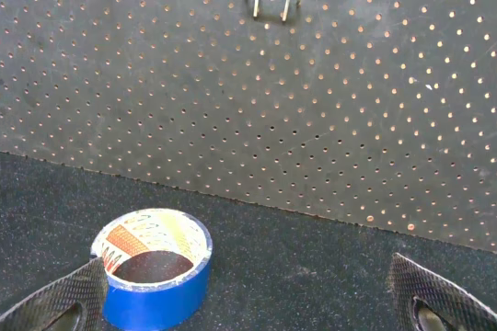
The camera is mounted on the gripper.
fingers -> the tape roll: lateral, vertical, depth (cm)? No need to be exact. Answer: left: 7 centimeters, then down: 11 centimeters, then forward: 7 centimeters
